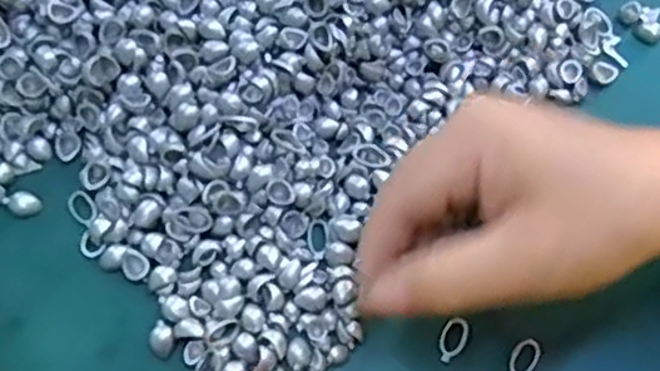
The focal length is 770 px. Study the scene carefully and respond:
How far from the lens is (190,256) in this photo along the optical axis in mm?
316

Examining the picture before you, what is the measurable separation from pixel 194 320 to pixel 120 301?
0.033 meters

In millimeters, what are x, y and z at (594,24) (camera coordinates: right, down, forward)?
(124, -76, 355)

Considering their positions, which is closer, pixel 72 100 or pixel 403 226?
pixel 403 226

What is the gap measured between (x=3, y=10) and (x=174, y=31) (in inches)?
2.89

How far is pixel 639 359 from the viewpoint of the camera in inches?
11.61

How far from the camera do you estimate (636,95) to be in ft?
1.138

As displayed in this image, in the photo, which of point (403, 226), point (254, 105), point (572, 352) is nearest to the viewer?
point (403, 226)

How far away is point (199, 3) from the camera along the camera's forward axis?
34.5 centimetres

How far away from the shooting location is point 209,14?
0.343 m

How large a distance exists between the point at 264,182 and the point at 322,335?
0.067 m

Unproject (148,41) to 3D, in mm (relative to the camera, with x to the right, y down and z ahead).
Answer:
(-77, -61, 339)

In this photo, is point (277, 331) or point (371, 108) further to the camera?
point (371, 108)

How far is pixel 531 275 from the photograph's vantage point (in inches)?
9.36

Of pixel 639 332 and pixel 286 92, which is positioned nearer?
pixel 639 332

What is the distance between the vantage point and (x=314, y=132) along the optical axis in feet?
1.105

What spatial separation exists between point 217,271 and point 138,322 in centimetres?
3.6

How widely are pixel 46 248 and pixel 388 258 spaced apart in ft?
0.499

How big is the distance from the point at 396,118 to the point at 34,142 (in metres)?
0.155

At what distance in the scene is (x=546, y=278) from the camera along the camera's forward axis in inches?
9.38

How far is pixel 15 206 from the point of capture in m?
0.329

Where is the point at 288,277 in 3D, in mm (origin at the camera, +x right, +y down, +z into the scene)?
(-16, 37, 309)

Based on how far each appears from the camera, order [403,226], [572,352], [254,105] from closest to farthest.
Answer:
[403,226]
[572,352]
[254,105]
